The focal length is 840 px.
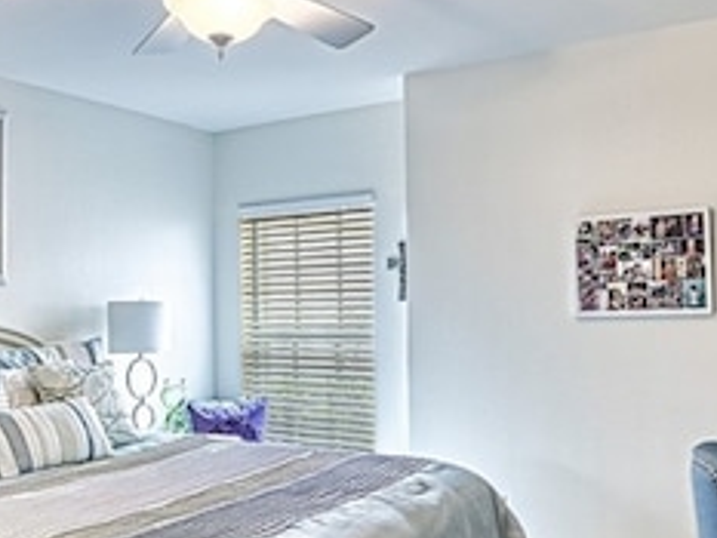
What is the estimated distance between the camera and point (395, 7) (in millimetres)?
3245

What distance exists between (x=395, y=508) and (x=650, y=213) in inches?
71.8

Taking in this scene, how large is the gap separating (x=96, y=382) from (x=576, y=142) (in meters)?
2.34

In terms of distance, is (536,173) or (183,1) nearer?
(183,1)

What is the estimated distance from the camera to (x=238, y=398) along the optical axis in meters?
5.23

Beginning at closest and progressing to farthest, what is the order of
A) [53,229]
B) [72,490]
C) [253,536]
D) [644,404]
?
1. [253,536]
2. [72,490]
3. [644,404]
4. [53,229]

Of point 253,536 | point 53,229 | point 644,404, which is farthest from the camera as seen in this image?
point 53,229

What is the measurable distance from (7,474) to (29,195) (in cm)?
174

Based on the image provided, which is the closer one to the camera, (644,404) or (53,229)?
(644,404)

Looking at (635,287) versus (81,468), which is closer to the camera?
(81,468)

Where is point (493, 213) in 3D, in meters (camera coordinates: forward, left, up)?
(3.98, -0.62, 0.24)

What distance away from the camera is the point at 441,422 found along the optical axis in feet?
13.3

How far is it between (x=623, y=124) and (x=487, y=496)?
174cm

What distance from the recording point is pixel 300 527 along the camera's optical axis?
2.27 meters

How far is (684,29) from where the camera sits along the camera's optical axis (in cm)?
355

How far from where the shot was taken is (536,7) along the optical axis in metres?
3.29

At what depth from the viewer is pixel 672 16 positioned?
344 cm

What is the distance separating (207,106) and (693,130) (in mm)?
2505

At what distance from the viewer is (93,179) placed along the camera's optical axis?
447 cm

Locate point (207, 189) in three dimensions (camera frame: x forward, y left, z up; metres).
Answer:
(5.33, 0.97, 0.49)

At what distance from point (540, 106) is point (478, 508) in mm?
1913

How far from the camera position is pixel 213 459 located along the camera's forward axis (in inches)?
123

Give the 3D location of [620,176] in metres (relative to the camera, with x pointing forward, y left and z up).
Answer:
(3.69, -1.10, 0.38)
